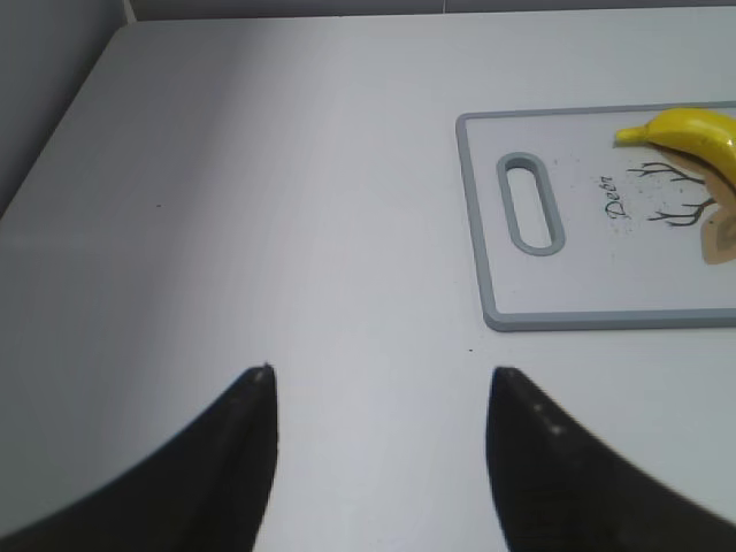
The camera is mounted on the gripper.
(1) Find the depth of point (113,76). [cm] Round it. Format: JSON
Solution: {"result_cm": 60}
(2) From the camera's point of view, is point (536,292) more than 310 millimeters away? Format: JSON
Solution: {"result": true}
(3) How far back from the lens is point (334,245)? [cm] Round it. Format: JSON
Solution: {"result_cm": 44}
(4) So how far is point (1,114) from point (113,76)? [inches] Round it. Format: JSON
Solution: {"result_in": 5}
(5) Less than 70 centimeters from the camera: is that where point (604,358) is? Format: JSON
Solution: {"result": true}
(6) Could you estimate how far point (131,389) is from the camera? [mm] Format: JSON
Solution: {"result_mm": 368}
